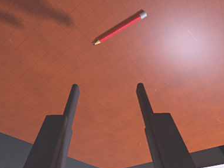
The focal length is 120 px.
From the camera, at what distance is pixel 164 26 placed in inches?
8.57

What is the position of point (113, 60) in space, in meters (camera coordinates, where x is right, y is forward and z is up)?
(0.001, 0.263, 0.055)

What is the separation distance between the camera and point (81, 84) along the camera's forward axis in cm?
30.9

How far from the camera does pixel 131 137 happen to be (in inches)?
20.89

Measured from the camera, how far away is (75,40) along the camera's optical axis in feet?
0.747

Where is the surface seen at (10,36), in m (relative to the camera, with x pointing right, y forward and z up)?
(-0.201, 0.215, 0.094)

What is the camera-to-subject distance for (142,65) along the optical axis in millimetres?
276

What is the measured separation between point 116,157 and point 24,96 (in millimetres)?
577

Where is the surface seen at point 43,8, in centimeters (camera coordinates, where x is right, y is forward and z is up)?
(-11.9, 18.6, 13.1)

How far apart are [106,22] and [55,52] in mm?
127

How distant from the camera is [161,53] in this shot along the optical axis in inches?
10.11

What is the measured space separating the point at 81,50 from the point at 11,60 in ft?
0.533

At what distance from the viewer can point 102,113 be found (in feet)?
1.322

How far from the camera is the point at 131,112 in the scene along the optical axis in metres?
0.402

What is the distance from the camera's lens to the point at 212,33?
23.1 centimetres
